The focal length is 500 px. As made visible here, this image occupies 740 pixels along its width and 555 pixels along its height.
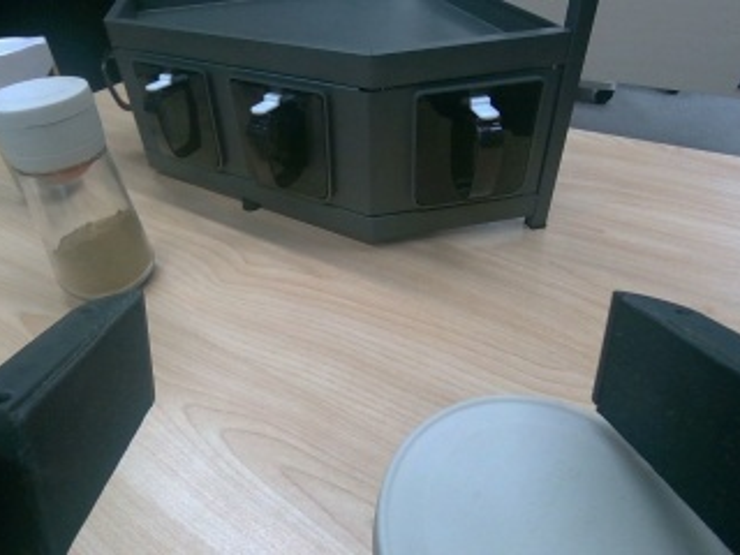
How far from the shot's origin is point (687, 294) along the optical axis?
0.334 m

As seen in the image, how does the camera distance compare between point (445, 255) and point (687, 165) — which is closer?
point (445, 255)

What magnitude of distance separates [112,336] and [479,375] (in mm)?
229

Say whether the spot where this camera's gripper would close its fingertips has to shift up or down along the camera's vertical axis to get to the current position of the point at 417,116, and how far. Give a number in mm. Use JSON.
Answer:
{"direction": "up", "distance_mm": 104}

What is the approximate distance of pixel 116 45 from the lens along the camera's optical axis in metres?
0.394

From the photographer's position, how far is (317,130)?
330mm

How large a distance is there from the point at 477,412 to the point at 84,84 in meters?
0.279

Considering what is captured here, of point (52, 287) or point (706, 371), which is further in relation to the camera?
point (52, 287)

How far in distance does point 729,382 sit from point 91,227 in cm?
31.5

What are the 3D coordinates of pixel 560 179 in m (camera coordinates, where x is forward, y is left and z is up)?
(0.455, -0.165, 0.086)

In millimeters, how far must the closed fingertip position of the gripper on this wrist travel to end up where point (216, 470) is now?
164

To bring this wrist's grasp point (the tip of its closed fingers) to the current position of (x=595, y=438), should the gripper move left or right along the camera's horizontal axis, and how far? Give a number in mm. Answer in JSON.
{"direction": "right", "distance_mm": 38}

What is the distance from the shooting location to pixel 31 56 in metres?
0.362

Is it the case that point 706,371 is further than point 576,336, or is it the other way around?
point 576,336

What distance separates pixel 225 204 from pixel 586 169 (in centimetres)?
32.2

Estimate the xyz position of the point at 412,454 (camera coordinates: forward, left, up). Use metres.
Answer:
(0.092, -0.007, -0.032)

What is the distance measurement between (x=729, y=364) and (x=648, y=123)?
2.247m

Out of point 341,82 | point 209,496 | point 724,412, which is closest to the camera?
point 724,412

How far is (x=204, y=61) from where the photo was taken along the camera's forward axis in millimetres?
353

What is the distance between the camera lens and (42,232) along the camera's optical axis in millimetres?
295

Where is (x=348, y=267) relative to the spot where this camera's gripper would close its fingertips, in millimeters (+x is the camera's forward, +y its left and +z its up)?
(246, 15, 14)

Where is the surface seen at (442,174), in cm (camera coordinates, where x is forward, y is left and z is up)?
(34.0, -4.7, 6.8)

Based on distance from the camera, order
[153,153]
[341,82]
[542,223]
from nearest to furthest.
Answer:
[341,82]
[542,223]
[153,153]

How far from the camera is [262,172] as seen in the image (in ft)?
1.149

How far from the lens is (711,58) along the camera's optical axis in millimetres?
1422

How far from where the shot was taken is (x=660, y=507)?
0.079 m

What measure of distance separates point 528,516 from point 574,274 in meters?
0.289
